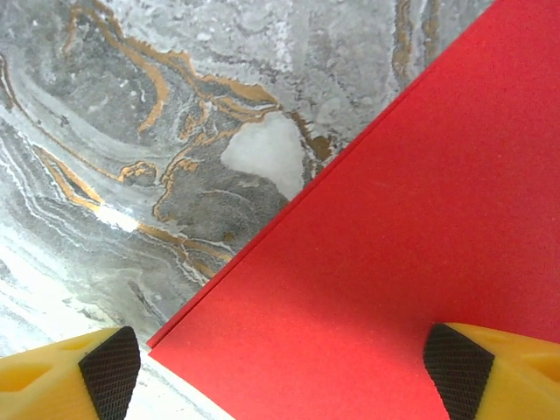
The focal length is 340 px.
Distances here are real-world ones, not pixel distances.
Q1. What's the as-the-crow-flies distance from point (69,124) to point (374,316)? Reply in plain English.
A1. approx 93 millimetres

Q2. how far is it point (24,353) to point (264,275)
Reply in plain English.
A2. 57 millimetres

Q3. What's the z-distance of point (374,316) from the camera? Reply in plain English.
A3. 92 millimetres.

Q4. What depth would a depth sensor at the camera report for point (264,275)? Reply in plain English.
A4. About 91 millimetres.

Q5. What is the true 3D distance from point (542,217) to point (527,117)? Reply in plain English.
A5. Roughly 24 millimetres in a straight line.

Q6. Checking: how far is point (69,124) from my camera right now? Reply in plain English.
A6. About 84 millimetres.

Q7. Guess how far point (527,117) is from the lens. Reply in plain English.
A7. The camera is 74 millimetres from point (527,117).

